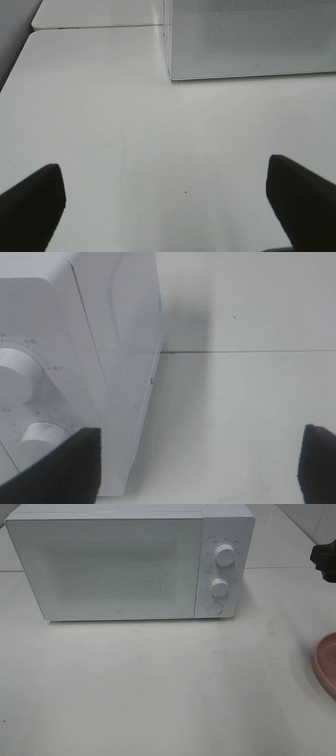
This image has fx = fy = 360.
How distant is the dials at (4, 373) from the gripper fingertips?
17.6 cm.
